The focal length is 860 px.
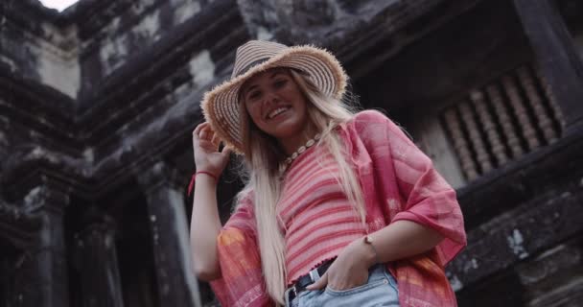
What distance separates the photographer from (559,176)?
5.03 metres

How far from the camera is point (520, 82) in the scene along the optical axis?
6.59 metres

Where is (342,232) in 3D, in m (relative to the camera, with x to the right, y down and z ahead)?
(0.14, 0.21, 2.29)

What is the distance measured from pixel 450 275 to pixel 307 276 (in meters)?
2.99

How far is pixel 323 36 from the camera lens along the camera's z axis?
21.8 feet

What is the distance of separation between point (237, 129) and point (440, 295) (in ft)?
3.08

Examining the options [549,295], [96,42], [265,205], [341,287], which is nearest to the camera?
[341,287]

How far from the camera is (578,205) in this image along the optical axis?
4.75m

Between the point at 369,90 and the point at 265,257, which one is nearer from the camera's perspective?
the point at 265,257

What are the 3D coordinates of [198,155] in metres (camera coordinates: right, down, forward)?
(-0.30, 0.01, 2.79)

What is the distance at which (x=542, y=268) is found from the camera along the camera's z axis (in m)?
4.78

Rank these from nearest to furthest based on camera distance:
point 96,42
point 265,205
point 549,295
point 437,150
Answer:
point 265,205 → point 549,295 → point 437,150 → point 96,42

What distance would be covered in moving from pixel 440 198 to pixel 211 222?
0.73 m

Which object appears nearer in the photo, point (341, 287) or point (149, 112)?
point (341, 287)

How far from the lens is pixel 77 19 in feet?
29.3

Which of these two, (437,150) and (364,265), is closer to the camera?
(364,265)

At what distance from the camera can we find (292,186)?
253 cm

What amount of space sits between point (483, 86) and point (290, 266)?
475 cm

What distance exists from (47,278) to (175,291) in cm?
102

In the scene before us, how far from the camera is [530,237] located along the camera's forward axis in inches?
191

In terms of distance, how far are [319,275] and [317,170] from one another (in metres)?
0.38

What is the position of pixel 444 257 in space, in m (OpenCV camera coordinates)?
(0.43, 0.29, 2.43)

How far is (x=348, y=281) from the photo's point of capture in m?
2.12
